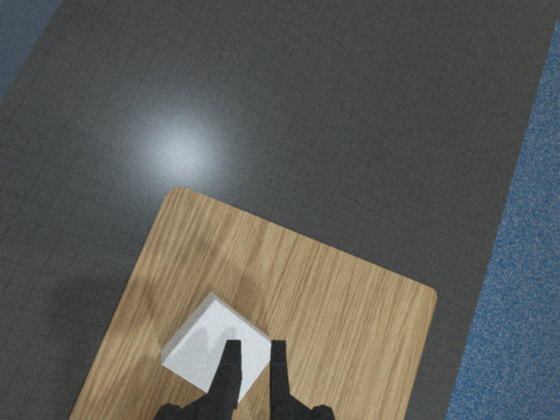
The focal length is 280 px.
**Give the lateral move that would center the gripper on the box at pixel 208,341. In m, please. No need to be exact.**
0.05 m to the left

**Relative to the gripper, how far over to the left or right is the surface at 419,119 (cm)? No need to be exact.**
19 cm to the right

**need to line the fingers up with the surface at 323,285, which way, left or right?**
right

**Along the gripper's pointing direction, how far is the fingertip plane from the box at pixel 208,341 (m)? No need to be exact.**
0.07 m

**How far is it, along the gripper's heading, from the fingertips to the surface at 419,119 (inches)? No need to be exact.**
9 in

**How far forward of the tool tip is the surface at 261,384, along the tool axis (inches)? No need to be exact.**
4 in

